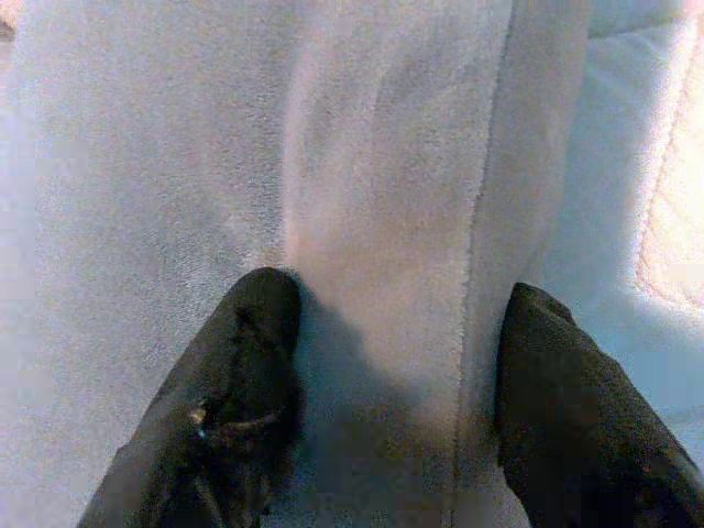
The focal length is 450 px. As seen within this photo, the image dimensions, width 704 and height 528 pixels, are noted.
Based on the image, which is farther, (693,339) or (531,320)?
(693,339)

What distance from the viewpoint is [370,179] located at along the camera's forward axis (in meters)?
0.082

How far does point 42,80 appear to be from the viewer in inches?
4.57

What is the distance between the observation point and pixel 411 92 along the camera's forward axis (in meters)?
0.076

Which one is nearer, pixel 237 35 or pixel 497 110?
pixel 497 110

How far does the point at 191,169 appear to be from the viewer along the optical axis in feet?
0.342

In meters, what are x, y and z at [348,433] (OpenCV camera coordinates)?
(0.000, 0.033, 0.087)

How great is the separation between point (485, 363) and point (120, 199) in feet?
0.295

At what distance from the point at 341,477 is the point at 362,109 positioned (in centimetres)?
6.9

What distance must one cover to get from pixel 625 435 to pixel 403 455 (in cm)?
3.7

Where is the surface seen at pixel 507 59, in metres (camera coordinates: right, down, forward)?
(0.026, -0.033, 0.073)

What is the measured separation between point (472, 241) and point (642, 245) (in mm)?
69

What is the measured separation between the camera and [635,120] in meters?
0.115

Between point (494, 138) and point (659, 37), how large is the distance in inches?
3.13

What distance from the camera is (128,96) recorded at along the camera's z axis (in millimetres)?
107

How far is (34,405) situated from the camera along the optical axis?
112mm

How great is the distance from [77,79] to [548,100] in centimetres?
11.0

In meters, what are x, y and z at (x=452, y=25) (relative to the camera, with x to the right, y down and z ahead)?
(0.017, -0.039, 0.073)

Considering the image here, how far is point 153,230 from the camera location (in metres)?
0.107

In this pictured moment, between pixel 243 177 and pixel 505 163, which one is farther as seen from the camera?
pixel 243 177

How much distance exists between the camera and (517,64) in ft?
0.244
